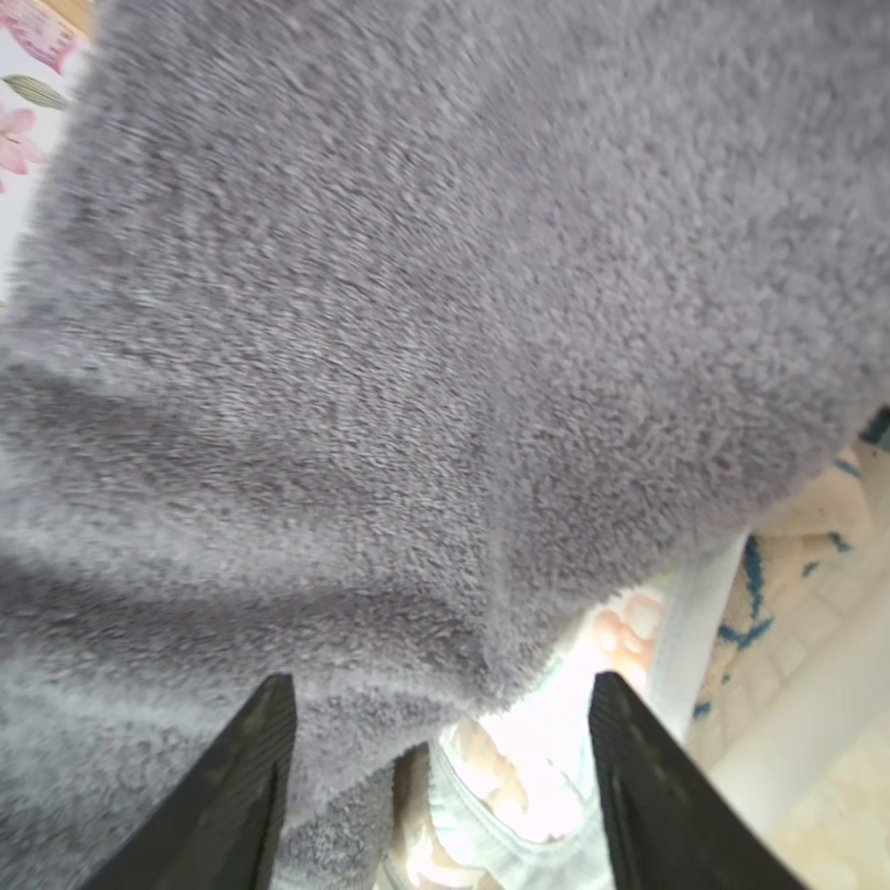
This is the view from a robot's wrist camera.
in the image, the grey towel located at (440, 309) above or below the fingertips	Above.
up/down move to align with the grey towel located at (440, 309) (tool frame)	55 mm up.
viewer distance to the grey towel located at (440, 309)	132 mm.
